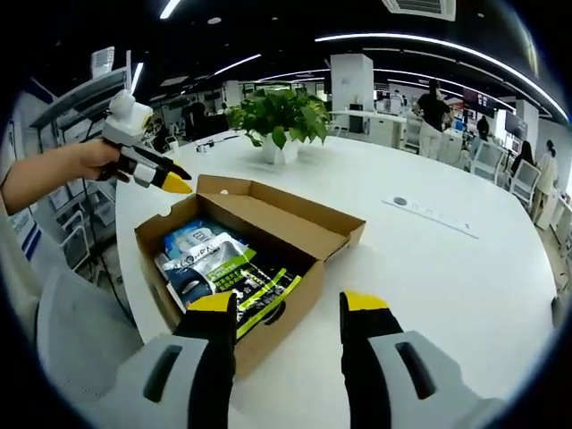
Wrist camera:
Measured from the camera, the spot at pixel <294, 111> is fifty-six centimetres away.
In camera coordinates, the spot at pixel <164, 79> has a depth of three hundred seventy-five centimetres.
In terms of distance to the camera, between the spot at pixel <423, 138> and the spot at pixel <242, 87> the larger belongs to the spot at pixel <242, 87>.
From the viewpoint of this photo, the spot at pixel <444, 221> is thirty-five centimetres away.
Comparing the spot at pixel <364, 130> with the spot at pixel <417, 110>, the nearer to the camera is the spot at pixel <417, 110>.
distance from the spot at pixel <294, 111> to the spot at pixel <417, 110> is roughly two hundred forty-four centimetres
